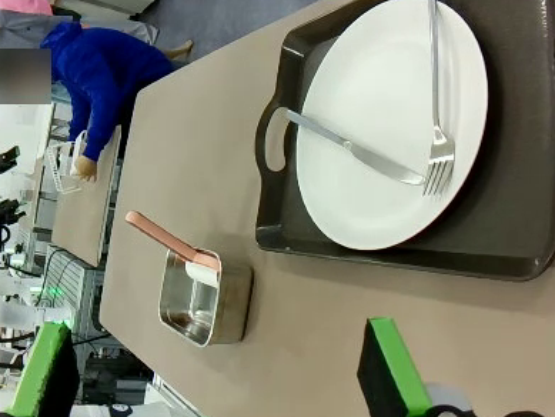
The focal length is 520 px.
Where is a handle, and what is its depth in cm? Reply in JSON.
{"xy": [187, 252], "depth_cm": 69.8}
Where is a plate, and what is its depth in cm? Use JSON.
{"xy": [371, 87], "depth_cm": 52.8}
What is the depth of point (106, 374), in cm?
253.6
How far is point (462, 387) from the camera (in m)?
0.375
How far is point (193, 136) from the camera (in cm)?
93.7
